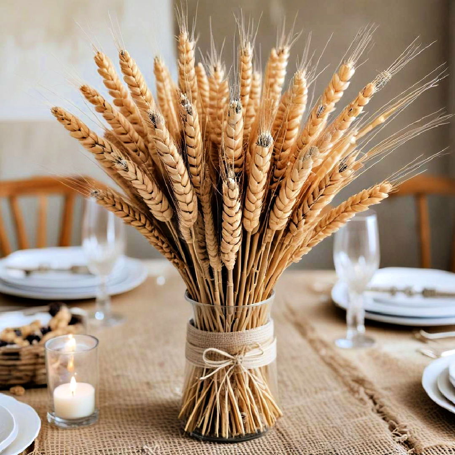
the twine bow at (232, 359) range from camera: 104.9 cm.
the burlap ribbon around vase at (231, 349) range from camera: 105.3 cm.
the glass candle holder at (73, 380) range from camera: 110.5 cm.
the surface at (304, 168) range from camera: 93.8 cm.
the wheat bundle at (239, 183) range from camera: 100.9 cm.
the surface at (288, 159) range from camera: 100.4 cm.
